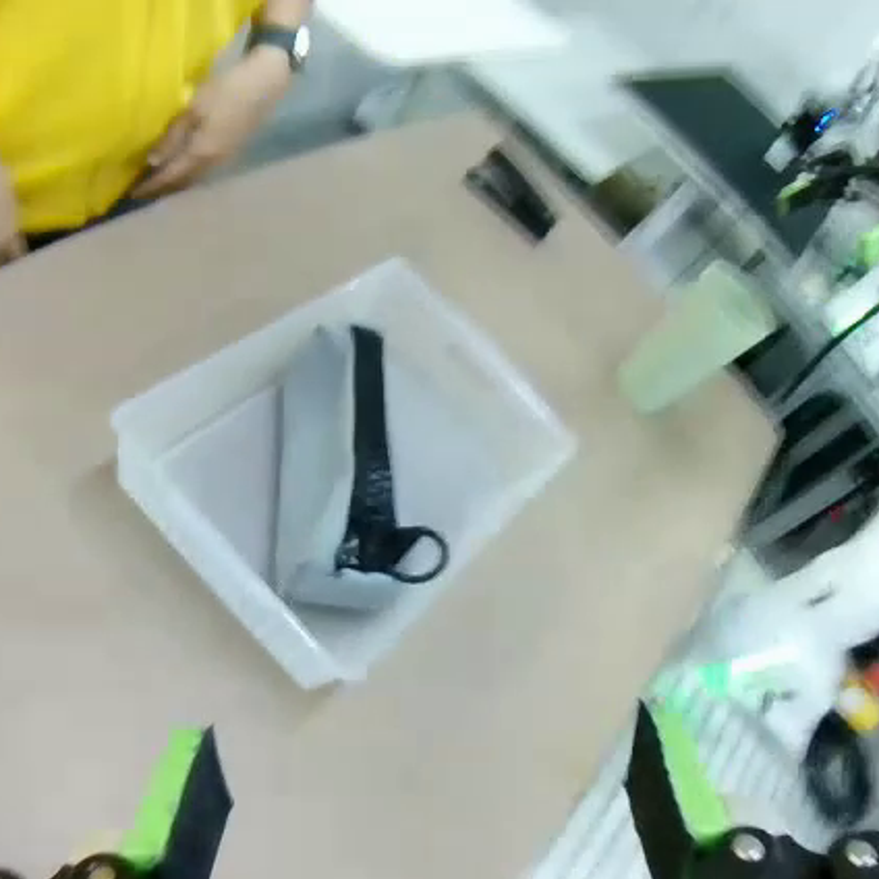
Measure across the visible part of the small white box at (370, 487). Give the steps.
True size ≈ 21.1 cm
Opposite edges: (240, 340), (452, 579)
Size in the image = √((452 − 240)² + (579 − 340)²) = 319 px
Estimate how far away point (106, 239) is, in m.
0.57
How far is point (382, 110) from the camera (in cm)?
222.2
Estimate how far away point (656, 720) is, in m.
0.12
